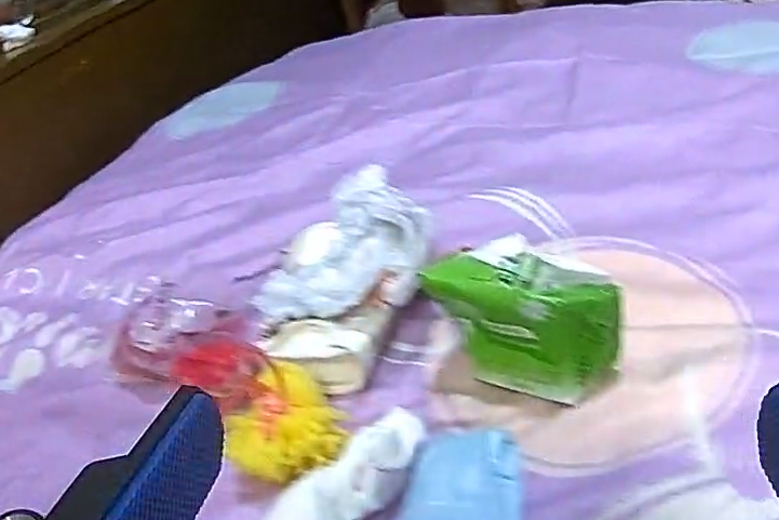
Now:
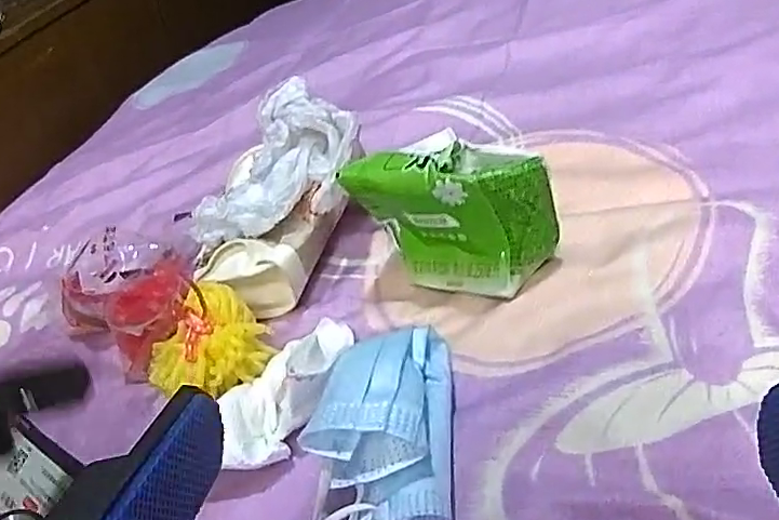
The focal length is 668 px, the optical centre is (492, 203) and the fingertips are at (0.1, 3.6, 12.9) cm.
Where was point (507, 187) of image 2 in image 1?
[586, 310]
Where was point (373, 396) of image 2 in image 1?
[460, 496]
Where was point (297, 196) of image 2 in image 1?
[371, 284]
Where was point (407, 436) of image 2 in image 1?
out of view
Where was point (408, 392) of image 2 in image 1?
[488, 492]
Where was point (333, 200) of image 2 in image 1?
[407, 292]
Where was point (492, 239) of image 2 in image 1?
[564, 353]
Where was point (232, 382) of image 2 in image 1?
[309, 463]
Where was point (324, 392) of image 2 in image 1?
[413, 489]
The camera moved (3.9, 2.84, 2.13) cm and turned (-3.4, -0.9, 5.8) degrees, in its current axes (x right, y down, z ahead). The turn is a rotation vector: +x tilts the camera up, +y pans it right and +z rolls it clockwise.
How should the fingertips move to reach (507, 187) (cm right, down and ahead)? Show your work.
Match in image 1: (586, 310)
Lens distortion: small
Corrected for the turn = (586, 310) rotated by (3.4, 0.9, -5.8) degrees = (604, 259)
Parallax in x = 604 - 507 = 97 px
Pixels from centre = 604 - 492 = 112 px
Depth = (focal length × move right - pixels from centre × move ahead) / parallax = (668 × 3.9 - 112 × 2.13) / 97 = (2605.2 - 238.56) / 97 = 2366.64 / 97 = 24.4 cm
Right of the camera = (x - centre x) × depth / focal length = (507 - 492) × 24.4 / 668 = 0.5 cm
Down from the camera = (y - centre y) × depth / focal length = (187 - 203) × 24.4 / 668 = -0.6 cm
From the fingertips = (right, down, depth) - fingertips = (0.5, -0.6, 24.4) - (0.1, 3.6, 12.9) = (0.4, -4.2, 11.5) cm
Between the fingers? no
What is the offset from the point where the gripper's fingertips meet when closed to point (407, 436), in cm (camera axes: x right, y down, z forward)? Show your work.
Match in image 1: out of view, so can't triangulate
Depth by eye ≈ 18.3 cm
Right of the camera ≈ -2.5 cm
Down from the camera ≈ 6.7 cm
From the fingertips = (right, down, depth) - fingertips = (-2.5, 6.7, 18.3) - (0.1, 3.6, 12.9) = (-2.6, 3.1, 5.4) cm
Between the fingers? no
